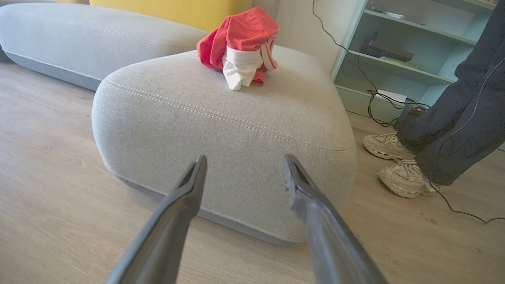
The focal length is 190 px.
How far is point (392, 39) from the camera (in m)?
1.27
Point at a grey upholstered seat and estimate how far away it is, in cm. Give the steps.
Position in the image: (221, 118)
Endpoints: (105, 79), (354, 173)
Apparent span = sqrt((354 - 105)^2 + (173 - 79)^2) = 266 px
Actual span: about 50.7 cm
Distance from the camera = focal length * actual span / apparent span = 190 * 50.7 / 266 = 36.2 cm
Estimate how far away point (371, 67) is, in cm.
137.0
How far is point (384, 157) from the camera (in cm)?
98.4
